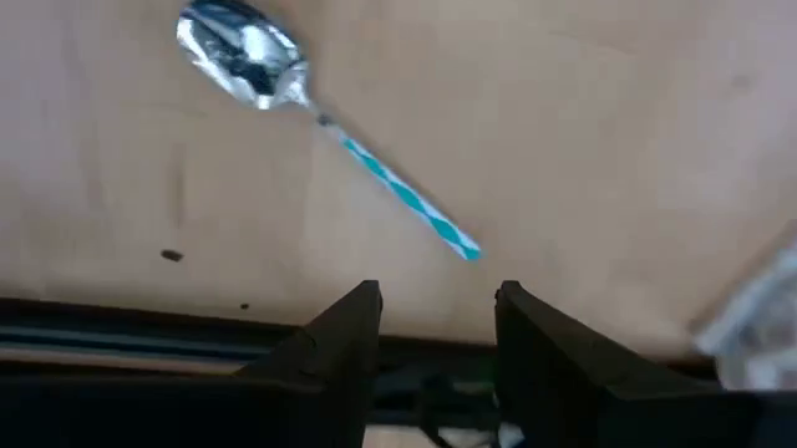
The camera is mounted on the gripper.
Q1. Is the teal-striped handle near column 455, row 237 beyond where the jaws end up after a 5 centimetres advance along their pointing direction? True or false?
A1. True.

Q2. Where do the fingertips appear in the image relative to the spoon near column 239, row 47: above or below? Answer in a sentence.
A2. In the image, the fingertips are below the spoon near column 239, row 47.

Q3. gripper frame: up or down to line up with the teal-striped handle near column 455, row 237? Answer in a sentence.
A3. In the gripper frame, pointing straight at the teal-striped handle near column 455, row 237 requires the gripper to move down.

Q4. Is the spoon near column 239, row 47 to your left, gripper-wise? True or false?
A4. True.

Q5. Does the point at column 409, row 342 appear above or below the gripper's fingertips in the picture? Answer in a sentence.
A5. In the picture, the point at column 409, row 342 is below the gripper's fingertips.

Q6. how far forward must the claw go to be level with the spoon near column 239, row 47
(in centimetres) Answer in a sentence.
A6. Depth-wise, along the approach, the spoon near column 239, row 47 lies in front of the fingers by 8.1 centimetres.

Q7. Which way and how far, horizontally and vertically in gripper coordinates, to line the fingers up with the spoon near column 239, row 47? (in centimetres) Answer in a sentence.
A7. To center the spoon near column 239, row 47 on the tool axis, the gripper moves 7.6 centimetres to the left and 6.7 centimetres up.

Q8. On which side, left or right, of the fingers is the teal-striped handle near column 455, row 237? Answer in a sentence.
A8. With the gripper as reference, the teal-striped handle near column 455, row 237 sits to the right.

